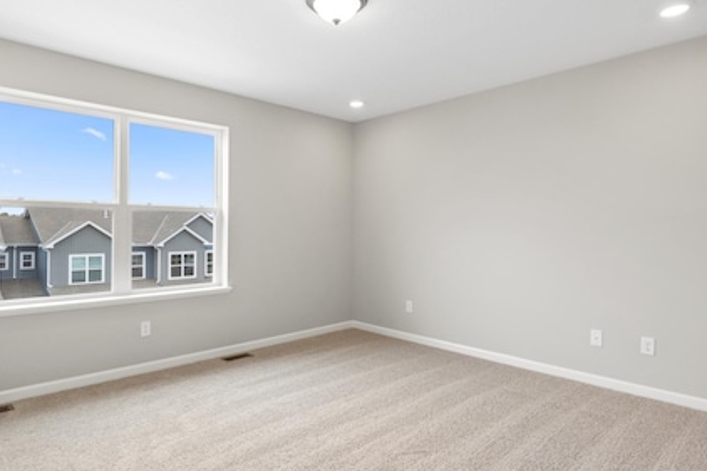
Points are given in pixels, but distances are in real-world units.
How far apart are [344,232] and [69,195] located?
2927 millimetres

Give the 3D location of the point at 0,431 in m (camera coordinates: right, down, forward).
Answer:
(-2.07, 1.15, 2.61)

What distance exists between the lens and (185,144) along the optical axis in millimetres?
4177

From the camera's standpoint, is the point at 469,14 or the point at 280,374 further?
the point at 280,374

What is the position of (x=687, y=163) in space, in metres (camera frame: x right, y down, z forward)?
(2.25, -0.49, 3.33)

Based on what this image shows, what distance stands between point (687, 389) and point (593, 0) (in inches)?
103

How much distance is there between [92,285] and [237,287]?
4.21 feet

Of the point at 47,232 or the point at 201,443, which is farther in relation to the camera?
the point at 47,232

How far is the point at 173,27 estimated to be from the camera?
9.60 feet

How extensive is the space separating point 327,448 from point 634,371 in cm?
241

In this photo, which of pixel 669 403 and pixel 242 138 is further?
pixel 242 138

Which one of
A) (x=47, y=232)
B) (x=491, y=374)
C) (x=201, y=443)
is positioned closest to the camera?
(x=201, y=443)

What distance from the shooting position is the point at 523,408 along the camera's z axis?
3228 mm

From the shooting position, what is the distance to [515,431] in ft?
9.39

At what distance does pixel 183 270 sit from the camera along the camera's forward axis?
13.7 feet

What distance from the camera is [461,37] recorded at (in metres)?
3.19

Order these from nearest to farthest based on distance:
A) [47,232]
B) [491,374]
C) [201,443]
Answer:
[201,443]
[47,232]
[491,374]

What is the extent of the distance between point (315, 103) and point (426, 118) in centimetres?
115

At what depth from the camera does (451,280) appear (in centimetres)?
466

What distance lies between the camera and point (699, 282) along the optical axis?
330cm

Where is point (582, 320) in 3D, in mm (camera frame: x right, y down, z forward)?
(1784, 672, 3823)

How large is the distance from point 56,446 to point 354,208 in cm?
380

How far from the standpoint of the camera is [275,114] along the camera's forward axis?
4771 mm
